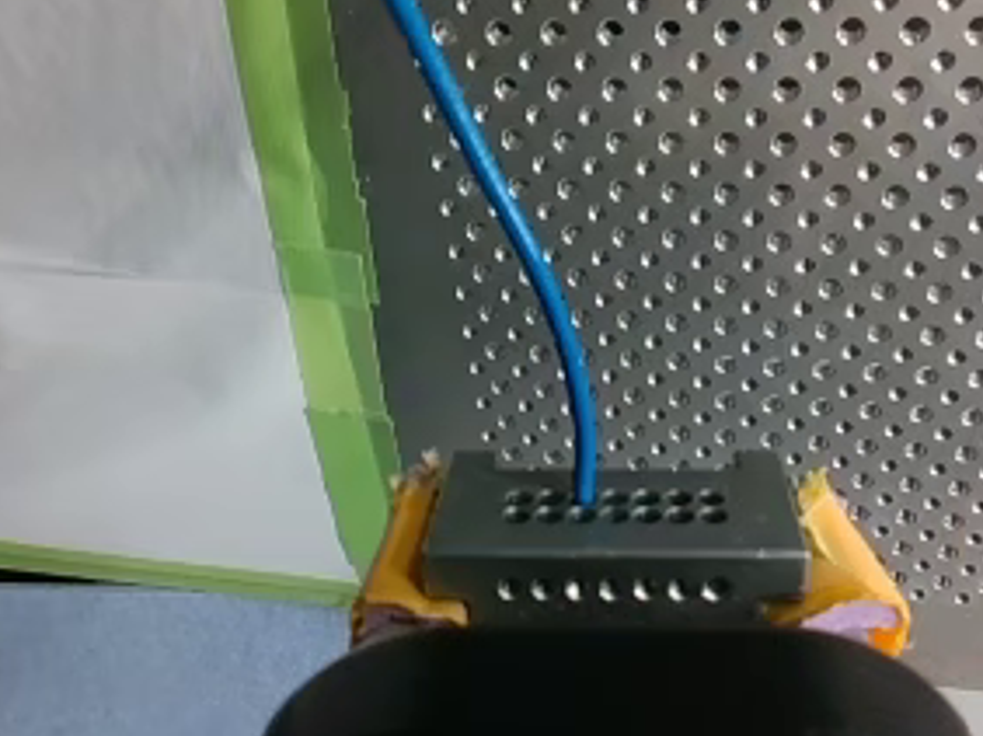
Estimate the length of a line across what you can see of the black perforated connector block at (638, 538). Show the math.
True size ≈ 4.0 cm
Endpoints: (427, 538), (799, 538)
Apparent size = 799 - 427 = 372 px
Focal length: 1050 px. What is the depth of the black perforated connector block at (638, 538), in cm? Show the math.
Depth = focal length * true size / apparent size = 1050 * 4.0 / 372 = 11.3 cm
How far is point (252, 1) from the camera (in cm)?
37.9
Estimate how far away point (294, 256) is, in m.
0.447
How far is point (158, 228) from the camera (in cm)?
45.7
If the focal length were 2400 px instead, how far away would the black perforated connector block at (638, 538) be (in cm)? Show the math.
Depth = focal length * true size / apparent size = 2400 * 4.0 / 372 = 25.8 cm
